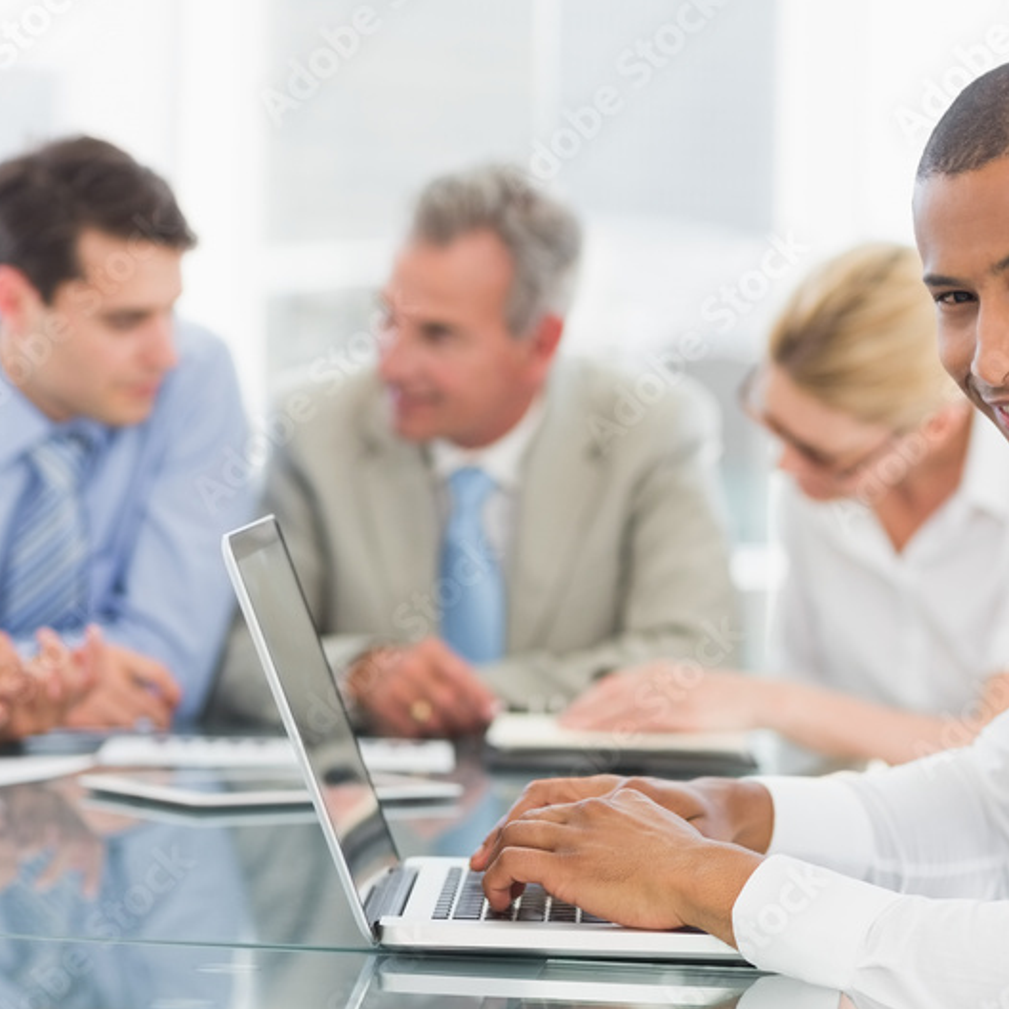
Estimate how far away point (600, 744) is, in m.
2.068
